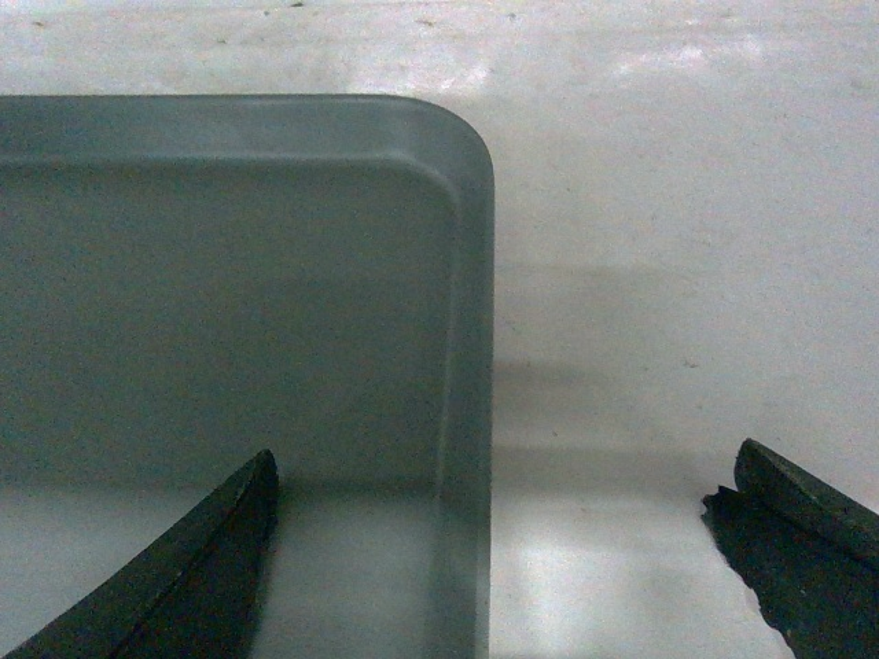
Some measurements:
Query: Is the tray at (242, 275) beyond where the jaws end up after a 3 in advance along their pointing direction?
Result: No.
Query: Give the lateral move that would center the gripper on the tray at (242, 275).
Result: 2.4 in left.
